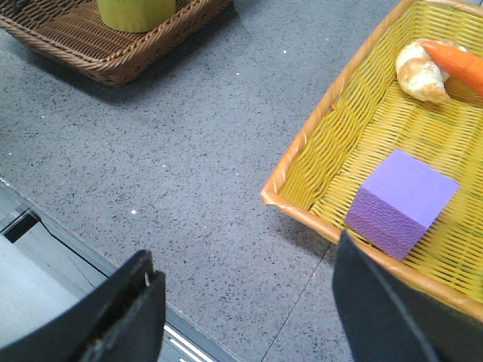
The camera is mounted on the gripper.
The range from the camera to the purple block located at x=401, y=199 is 30.2 cm.
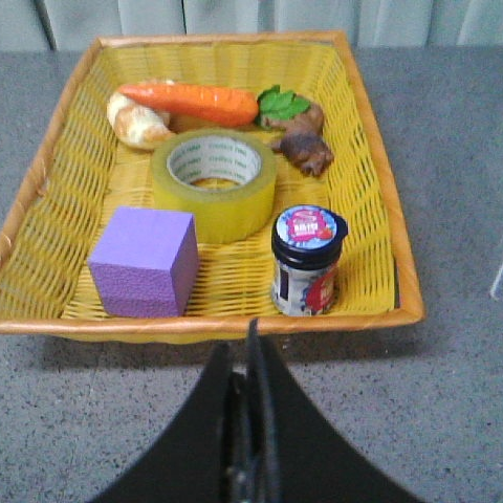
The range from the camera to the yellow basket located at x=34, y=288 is 37.8 cm.
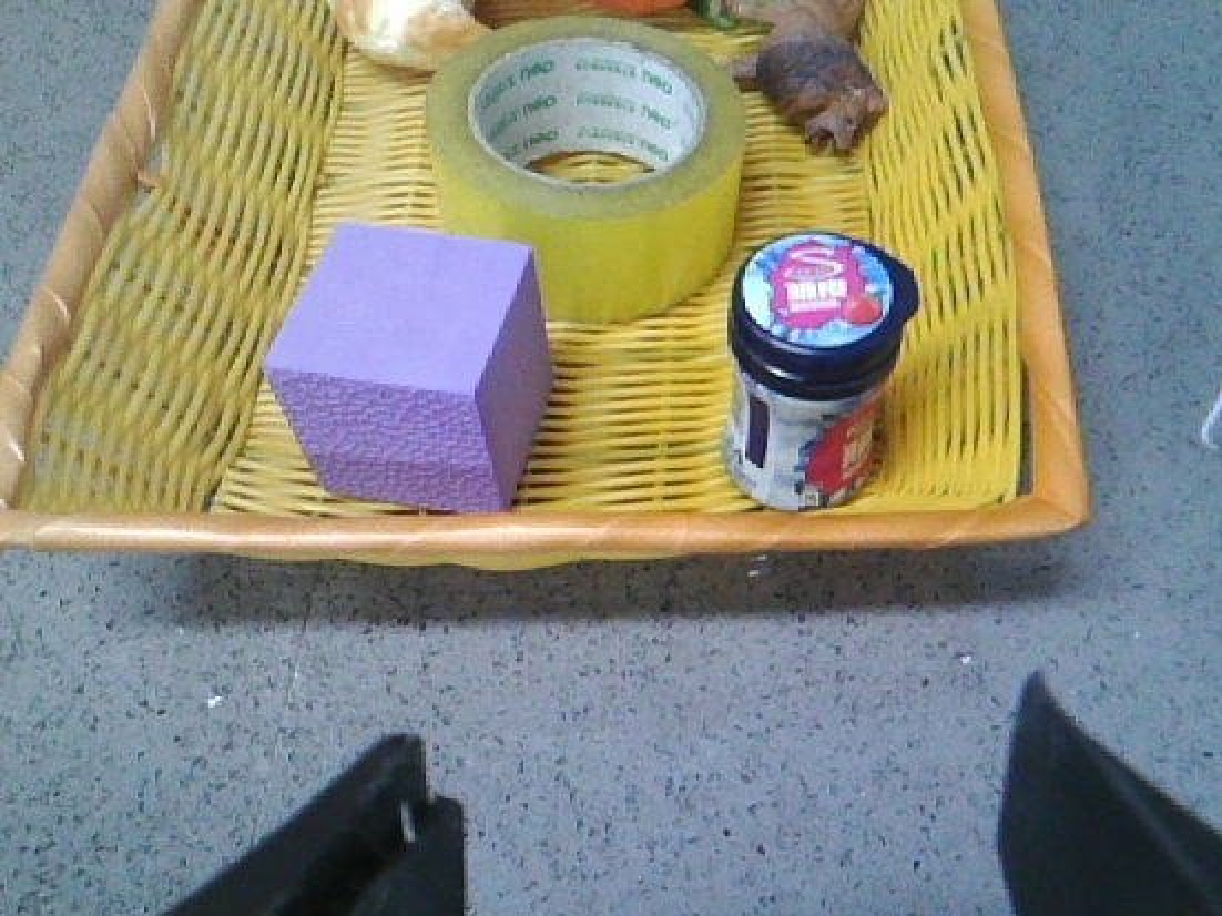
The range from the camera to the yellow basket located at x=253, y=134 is 40.7 cm.
